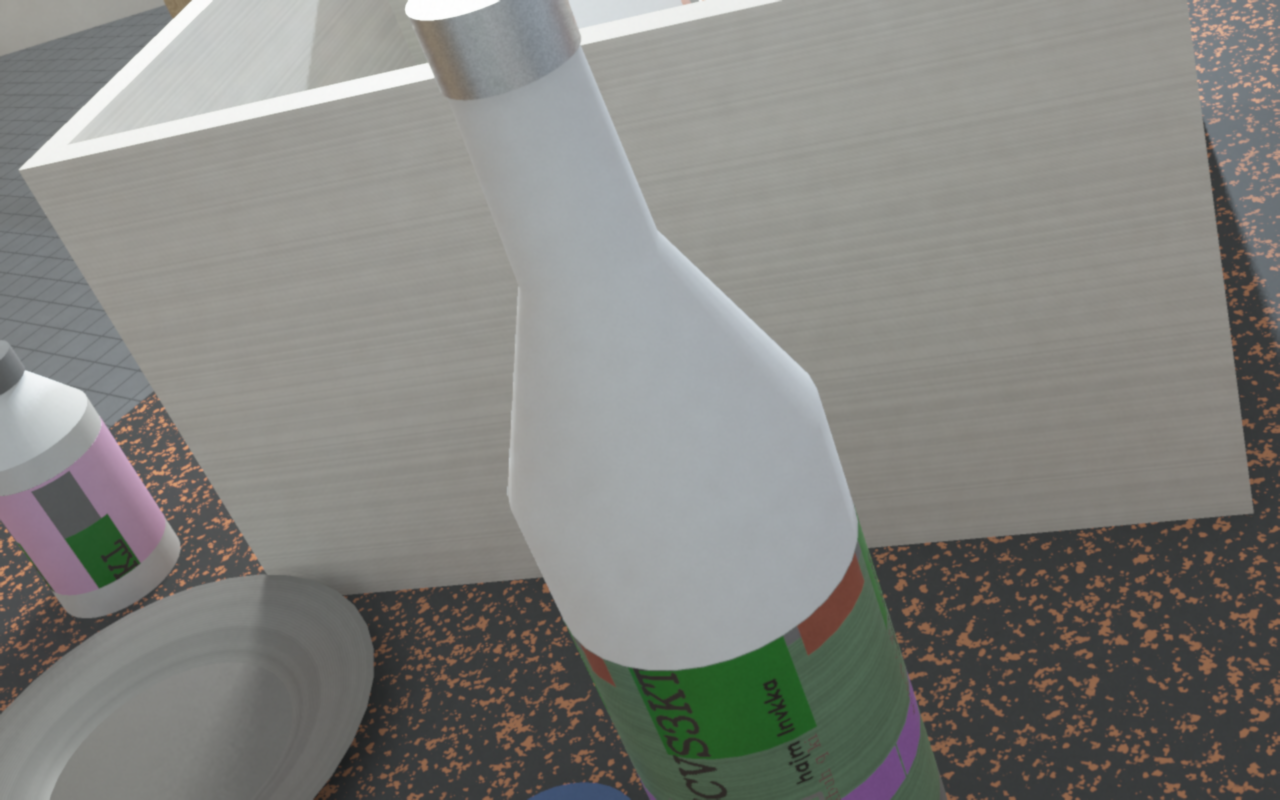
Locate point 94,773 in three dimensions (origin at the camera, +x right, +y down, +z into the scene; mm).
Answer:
(-219, 150, 622)

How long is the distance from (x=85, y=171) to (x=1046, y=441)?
1.162ft

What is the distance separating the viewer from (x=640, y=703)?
1.194ft

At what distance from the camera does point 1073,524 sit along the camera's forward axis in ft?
1.838

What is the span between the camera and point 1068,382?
1.714 feet

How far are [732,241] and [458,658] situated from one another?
210mm

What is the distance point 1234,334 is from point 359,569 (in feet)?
1.221

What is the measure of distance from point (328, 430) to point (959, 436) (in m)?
0.244

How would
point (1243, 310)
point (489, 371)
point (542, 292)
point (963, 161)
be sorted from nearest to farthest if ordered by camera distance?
1. point (542, 292)
2. point (963, 161)
3. point (489, 371)
4. point (1243, 310)

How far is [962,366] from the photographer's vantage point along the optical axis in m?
0.528

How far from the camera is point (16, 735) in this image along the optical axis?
643 millimetres

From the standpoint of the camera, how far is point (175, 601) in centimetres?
68.0

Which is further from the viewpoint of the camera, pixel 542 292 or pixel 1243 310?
pixel 1243 310

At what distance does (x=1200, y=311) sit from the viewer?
0.495m

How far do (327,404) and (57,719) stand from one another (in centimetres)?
18.5

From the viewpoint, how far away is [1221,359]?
504 millimetres

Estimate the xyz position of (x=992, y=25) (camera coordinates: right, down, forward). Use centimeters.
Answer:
(10.2, -10.9, 45.1)

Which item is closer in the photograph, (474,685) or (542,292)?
(542,292)

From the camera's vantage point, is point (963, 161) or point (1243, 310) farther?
point (1243, 310)

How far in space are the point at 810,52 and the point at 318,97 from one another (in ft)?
0.553

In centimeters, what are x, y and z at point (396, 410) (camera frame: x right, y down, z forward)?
(-9.4, 0.4, 59.7)

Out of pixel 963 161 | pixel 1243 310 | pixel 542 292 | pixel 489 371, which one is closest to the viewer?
pixel 542 292

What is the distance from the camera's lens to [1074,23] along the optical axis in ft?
1.461
